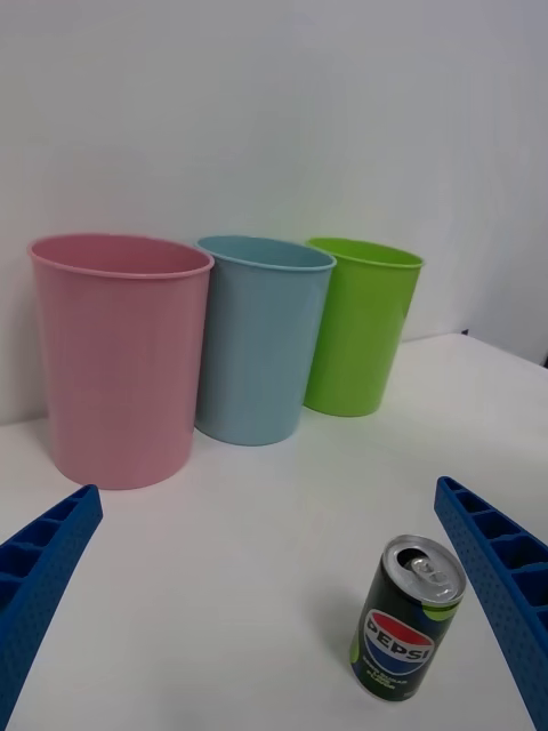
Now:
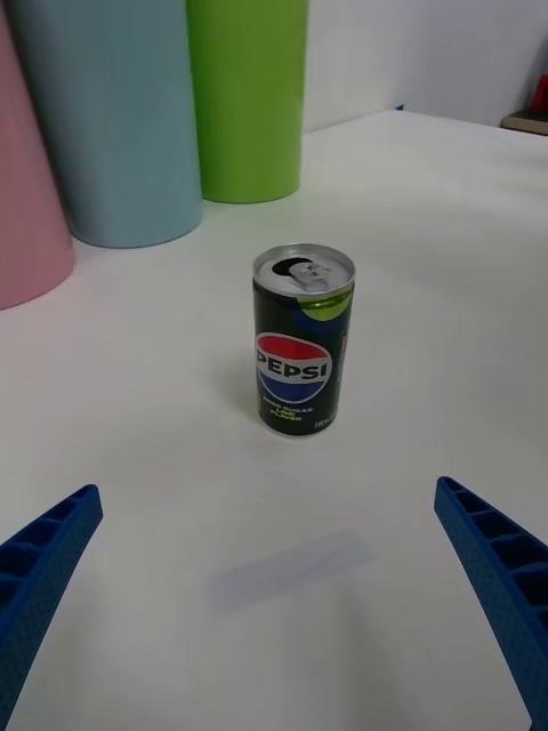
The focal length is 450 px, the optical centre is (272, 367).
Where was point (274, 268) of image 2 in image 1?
[399, 558]
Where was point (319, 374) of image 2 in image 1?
[421, 657]
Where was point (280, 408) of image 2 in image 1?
[377, 672]
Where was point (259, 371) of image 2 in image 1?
[366, 636]
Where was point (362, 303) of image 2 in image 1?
hidden
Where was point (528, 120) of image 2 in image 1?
out of view
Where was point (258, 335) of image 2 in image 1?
[374, 609]
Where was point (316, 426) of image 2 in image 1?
[404, 696]
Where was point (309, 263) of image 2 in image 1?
[428, 559]
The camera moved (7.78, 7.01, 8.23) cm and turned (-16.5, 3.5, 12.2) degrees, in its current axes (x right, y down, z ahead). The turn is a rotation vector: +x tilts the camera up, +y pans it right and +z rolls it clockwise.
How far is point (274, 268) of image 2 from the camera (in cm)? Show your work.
Same point in image 1: (399, 558)
Lens distortion: small
With the camera's turn undone = (399, 558) rotated by (16.5, -3.5, -12.2) degrees = (384, 392)
Parallax in y = 392 − 268 = 124 px
Pixels from centre = 392 − 367 = 25 px
Depth = (focal length × move down − pixels from centre × move ahead) / parallax = (450 × 7.01 − 25 × 8.23) / 124 = (3154.5 − 205.75) / 124 = 2948.75 / 124 = 23.8 cm
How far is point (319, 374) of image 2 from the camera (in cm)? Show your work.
Same point in image 1: (421, 657)
Lens distortion: small
With the camera's turn undone = (421, 657) rotated by (16.5, -3.5, -12.2) degrees = (413, 467)
Parallax in x = 413 − 319 = 94 px
Pixels from centre = 413 − 272 = 141 px
Depth = (focal length × move right − pixels from centre × move ahead) / parallax = (450 × 7.78 − 141 × 8.23) / 94 = (3501 − 1160.43) / 94 = 2340.57 / 94 = 24.9 cm
